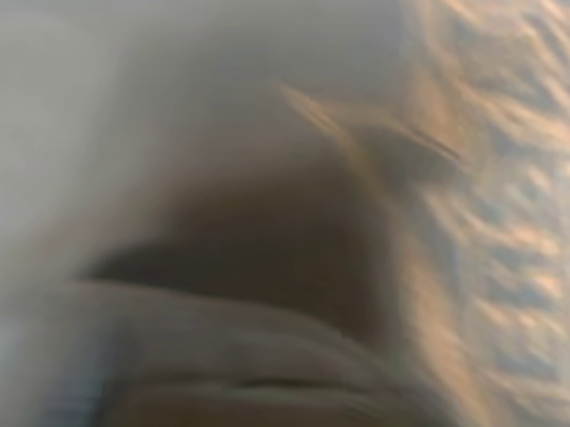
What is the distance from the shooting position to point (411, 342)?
9.4 centimetres

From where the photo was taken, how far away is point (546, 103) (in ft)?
0.31

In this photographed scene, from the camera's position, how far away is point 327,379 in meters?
0.09

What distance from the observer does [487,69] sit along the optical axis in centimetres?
9.4

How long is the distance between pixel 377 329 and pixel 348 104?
0.04 meters

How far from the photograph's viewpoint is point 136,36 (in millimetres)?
95

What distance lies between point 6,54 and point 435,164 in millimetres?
70

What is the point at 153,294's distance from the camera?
9.5 centimetres

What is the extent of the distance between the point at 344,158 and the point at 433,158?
0.043 ft

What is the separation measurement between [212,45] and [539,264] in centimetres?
5.9

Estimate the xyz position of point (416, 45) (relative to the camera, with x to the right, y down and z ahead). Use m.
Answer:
(0.019, -0.025, 0.094)

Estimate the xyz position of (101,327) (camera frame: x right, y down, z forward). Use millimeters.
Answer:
(-30, 19, 95)

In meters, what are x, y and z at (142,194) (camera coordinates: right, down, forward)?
(-0.023, -0.003, 0.095)

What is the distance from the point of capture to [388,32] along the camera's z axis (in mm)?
94

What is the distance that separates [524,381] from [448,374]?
11 mm

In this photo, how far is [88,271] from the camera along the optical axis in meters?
0.10

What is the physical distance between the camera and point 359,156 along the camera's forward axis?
0.09 m
